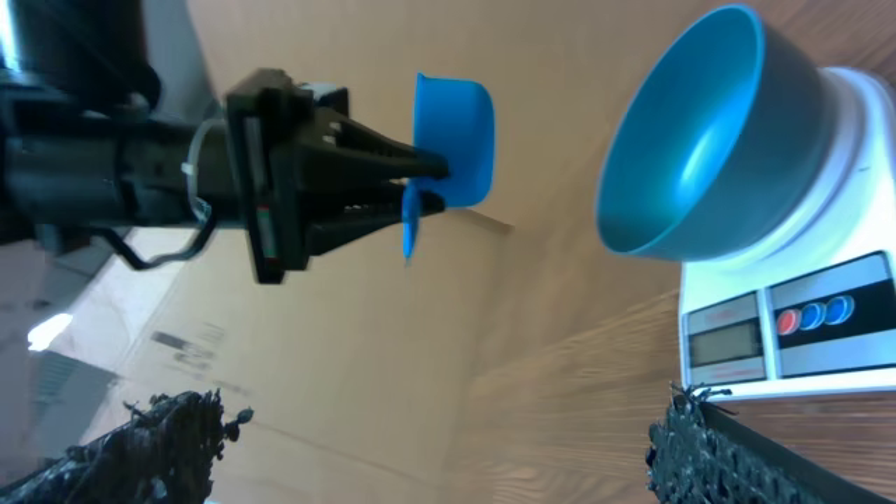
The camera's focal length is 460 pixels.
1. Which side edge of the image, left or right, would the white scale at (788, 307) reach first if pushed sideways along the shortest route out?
right
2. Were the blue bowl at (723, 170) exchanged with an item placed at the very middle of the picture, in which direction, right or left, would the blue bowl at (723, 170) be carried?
left
